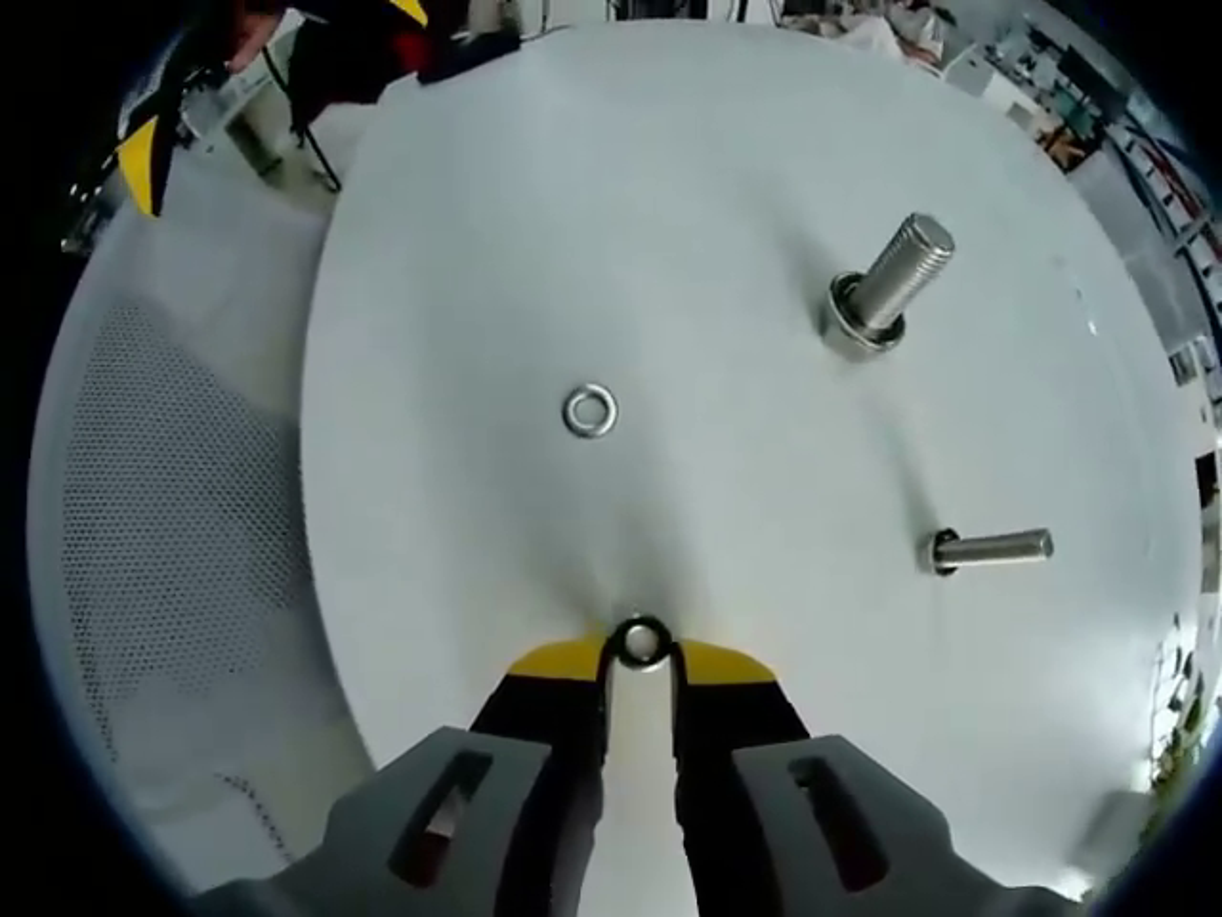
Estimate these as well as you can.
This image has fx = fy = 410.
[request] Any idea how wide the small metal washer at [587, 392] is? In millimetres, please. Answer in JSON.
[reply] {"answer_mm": 18}
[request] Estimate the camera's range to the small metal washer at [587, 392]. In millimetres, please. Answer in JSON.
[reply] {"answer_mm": 137}
